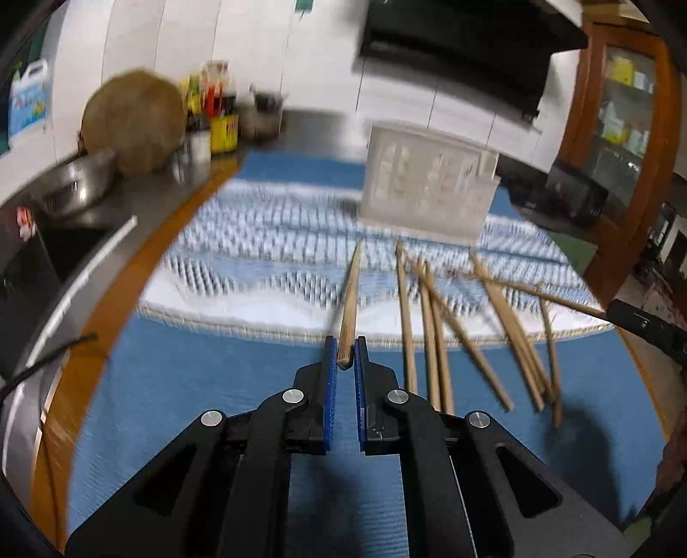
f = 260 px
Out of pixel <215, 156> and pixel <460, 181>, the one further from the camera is pixel <215, 156>.
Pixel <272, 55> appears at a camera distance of 0.767 meters.
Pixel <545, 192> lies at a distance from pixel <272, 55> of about 1.372 meters.
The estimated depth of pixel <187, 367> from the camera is 0.170 meters.
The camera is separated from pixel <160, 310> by 0.203 meters.
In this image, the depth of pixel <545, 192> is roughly 0.957 meters.
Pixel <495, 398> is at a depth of 0.184 meters.
